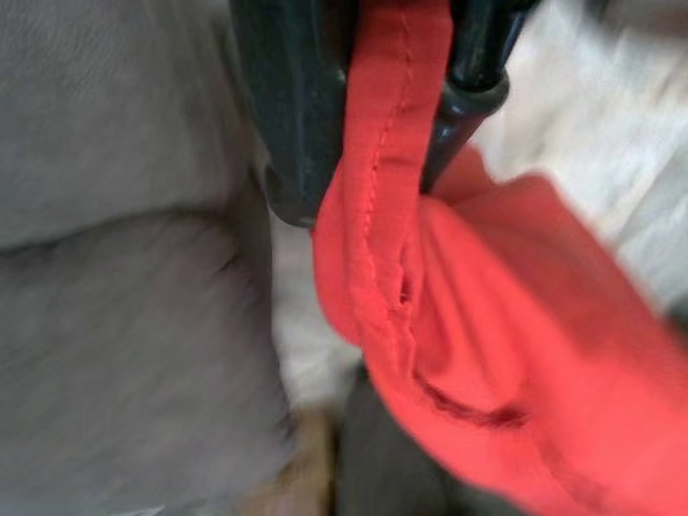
Depth of the spot at pixel (570, 38) minus depth of the spot at pixel (230, 454)?
354 millimetres.

How far does the spot at pixel (361, 229) lie from the point of view of this shot?
64 millimetres.

the spot at pixel (360, 246) further from lens than the spot at pixel (143, 163)
Reply YES or NO.
NO.

How far back from the lens is the spot at pixel (668, 195)?
919 millimetres.

